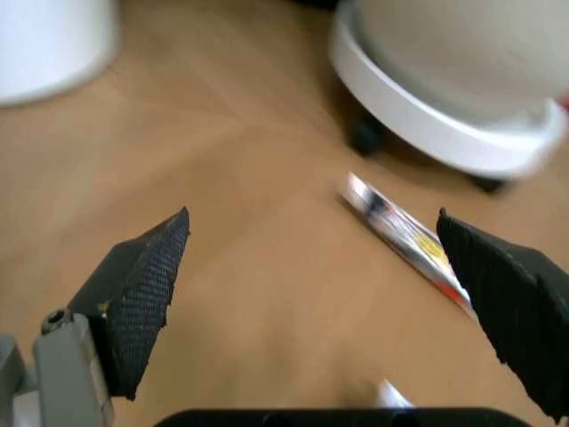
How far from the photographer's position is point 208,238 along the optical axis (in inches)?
13.75

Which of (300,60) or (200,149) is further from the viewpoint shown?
(300,60)

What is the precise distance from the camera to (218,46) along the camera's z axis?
57.3 cm

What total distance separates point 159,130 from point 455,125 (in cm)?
42.8

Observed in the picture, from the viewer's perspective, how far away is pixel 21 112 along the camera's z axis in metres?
0.39

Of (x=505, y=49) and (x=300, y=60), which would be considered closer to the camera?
(x=505, y=49)

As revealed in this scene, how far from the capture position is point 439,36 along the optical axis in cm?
35.9

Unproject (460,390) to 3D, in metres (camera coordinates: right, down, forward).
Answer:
(0.196, 0.143, 0.312)

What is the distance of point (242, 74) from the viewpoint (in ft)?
1.76

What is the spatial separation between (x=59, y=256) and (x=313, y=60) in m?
0.52

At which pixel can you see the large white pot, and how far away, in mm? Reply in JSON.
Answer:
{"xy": [453, 133], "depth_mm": 409}

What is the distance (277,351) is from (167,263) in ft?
0.74

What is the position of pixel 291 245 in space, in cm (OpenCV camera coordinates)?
(1.2, 2.9, 36.6)

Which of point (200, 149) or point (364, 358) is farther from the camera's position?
point (200, 149)

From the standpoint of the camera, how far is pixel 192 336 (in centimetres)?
29.0

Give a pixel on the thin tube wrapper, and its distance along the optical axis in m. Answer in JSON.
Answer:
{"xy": [404, 241], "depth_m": 0.377}

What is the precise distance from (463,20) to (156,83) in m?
0.45

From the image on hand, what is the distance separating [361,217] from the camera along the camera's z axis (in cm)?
41.1

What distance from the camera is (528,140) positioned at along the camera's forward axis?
42.8 centimetres
